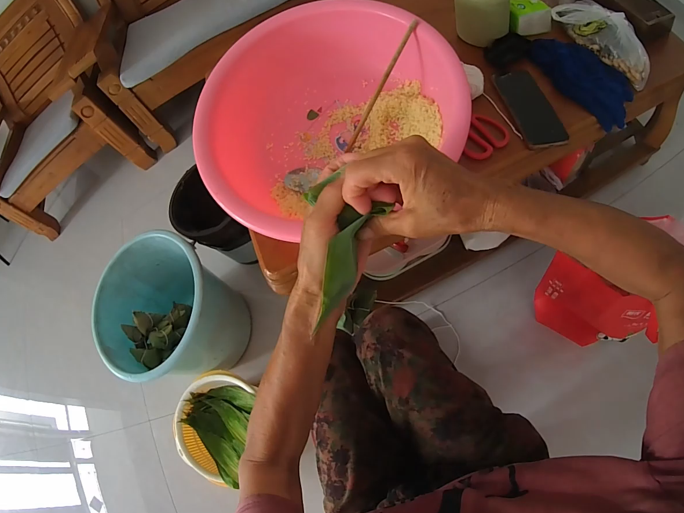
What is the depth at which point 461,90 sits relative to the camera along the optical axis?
37.0 centimetres

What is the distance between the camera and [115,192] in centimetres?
133.8

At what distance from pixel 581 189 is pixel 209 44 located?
1207mm

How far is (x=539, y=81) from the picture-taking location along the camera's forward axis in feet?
1.610

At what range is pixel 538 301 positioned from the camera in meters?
0.718

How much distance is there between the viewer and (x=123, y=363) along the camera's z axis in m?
0.680

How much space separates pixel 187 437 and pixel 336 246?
0.788 m

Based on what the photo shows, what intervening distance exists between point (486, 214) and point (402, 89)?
32.7 centimetres

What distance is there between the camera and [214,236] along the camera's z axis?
78.3 centimetres

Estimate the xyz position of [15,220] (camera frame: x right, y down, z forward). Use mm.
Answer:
(-1440, -162, 1082)

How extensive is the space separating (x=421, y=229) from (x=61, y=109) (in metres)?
1.532

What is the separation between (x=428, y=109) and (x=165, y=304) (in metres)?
0.834

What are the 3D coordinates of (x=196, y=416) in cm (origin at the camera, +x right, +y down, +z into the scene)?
(-37.6, 42.8, 82.3)

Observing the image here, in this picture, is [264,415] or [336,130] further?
[336,130]

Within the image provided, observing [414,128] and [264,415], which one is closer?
[264,415]

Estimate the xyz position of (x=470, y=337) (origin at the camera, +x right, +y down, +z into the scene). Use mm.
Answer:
(312, 192, 804)

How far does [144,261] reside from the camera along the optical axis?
32.59 inches

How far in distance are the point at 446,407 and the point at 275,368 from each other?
236 millimetres

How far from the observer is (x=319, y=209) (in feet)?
0.920

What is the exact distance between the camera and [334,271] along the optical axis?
0.282 metres
